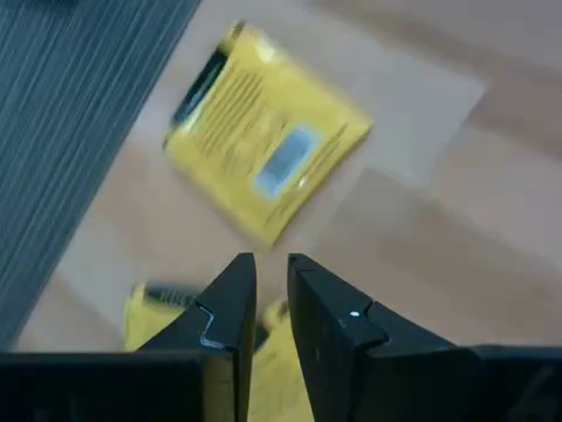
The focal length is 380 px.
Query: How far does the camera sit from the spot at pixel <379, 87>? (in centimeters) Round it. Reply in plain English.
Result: It's 15 cm away.
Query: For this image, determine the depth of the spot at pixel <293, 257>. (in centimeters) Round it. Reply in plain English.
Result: 11 cm.
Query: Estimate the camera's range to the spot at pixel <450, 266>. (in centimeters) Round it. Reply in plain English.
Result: Depth: 14 cm.
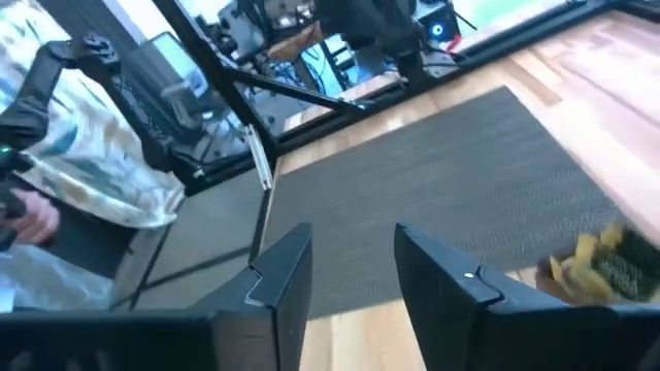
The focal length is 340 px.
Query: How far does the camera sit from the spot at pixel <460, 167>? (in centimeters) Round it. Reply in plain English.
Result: It's 51 cm away.
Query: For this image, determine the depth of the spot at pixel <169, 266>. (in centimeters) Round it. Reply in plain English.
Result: 226 cm.
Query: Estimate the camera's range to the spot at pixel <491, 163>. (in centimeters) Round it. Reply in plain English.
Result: Depth: 49 cm.
